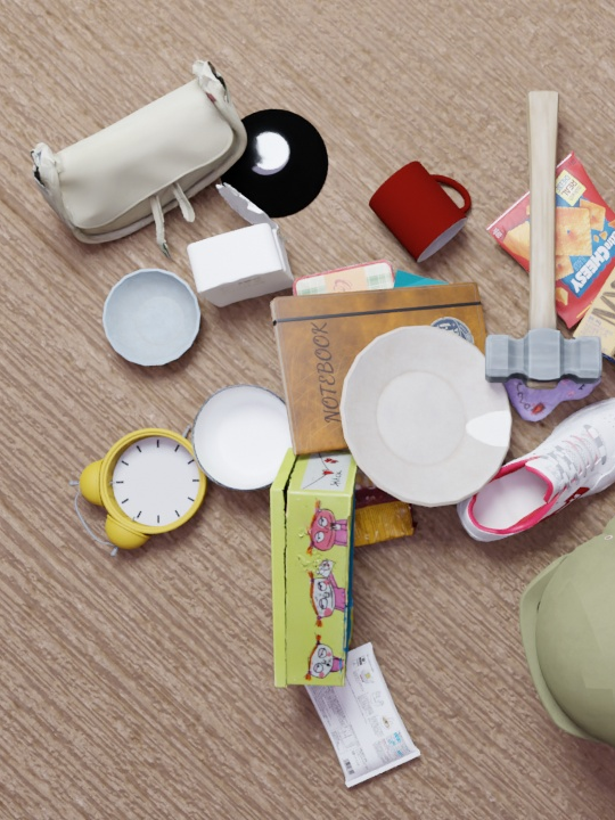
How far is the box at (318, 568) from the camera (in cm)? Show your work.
Opposite edges: (313, 453), (307, 684)
Actual size ≈ 23.7 cm
Apparent size = √((313 - 307)² + (684 - 453)²) = 231 px
Focal length ≈ 1050 px
Depth = focal length × actual size / apparent size = 1050 × 23.7 / 231 = 107.7 cm
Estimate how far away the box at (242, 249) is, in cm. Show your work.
Opposite edges: (218, 184), (251, 299)
Actual size ≈ 12.8 cm
Apparent size = √((251 - 218)² + (299 - 184)²) = 120 px
Depth = focal length × actual size / apparent size = 1050 × 12.8 / 120 = 112.0 cm
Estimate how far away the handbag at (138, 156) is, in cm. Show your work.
Opposite edges: (59, 217), (242, 122)
Actual size ≈ 21.5 cm
Apparent size = √((242 - 59)² + (217 - 122)²) = 206 px
Depth = focal length × actual size / apparent size = 1050 × 21.5 / 206 = 109.6 cm
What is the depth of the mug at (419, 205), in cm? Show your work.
Opposite edges: (394, 172), (452, 239)
Actual size ≈ 9.7 cm
Apparent size = √((452 - 394)² + (239 - 172)²) = 89 px
Depth = focal length × actual size / apparent size = 1050 × 9.7 / 89 = 114.4 cm
